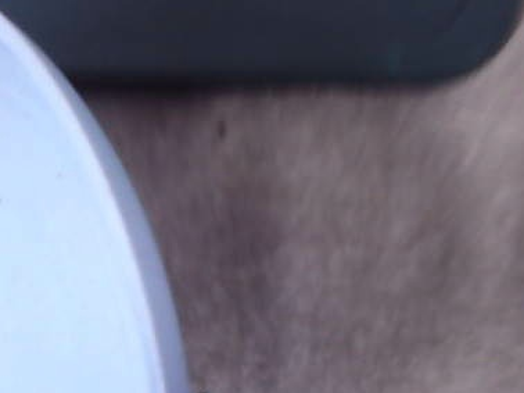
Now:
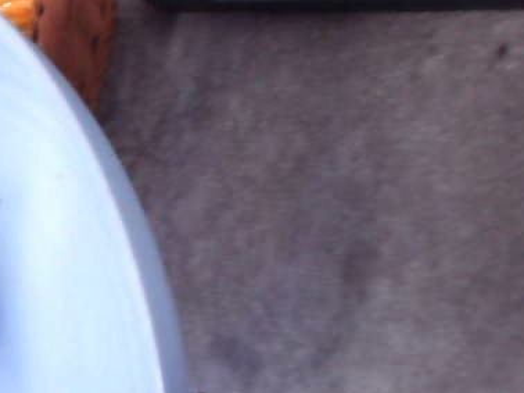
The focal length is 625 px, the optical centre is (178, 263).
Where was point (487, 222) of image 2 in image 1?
[219, 300]
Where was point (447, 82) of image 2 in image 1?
[176, 164]
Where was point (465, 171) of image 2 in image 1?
[197, 250]
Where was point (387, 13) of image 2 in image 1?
[121, 95]
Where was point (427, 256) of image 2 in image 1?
hidden
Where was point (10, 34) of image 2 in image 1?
moved
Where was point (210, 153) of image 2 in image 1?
out of view
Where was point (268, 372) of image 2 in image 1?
out of view
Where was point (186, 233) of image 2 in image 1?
out of view
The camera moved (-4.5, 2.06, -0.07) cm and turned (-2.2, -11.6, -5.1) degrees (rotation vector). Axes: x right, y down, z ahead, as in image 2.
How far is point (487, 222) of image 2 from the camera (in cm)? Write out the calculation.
In image 1: (219, 300)
Lens distortion: small
Without the rotation = (219, 300) rotated by (2.2, 11.6, 5.1) degrees = (347, 286)
Shift in x = 347 - 487 = -140 px
Pixels from centre = 347 - 178 = 169 px
Depth = (focal length * move right - pixels from centre * move ahead) / shift = (625 * (-4.5) - 169 * (-0.07)) / (-140) = (-2812.5 - (-11.83)) / (-140) = -2800.67 / (-140) = 20.0 cm
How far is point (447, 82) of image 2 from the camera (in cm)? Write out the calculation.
In image 1: (176, 164)
Lens distortion: small
Without the rotation = (176, 164) rotated by (2.2, 11.6, 5.1) degrees = (315, 143)
Shift in x = 315 - 447 = -132 px
Pixels from centre = 315 - 178 = 137 px
Depth = (focal length * move right - pixels from centre * move ahead) / shift = (625 * (-4.5) - 137 * (-0.07)) / (-132) = (-2812.5 - (-9.59)) / (-132) = -2802.91 / (-132) = 21.2 cm
